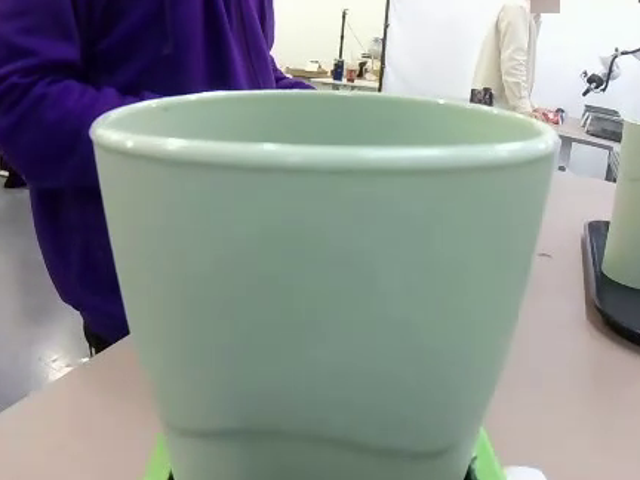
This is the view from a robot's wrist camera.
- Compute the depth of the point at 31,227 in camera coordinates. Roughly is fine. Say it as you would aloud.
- Two thousand nine hundred eighty-one millimetres.
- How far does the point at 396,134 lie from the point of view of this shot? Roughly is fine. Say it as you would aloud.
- One hundred fourteen millimetres.
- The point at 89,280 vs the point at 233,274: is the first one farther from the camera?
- Yes.
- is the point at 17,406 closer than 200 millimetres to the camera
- No.
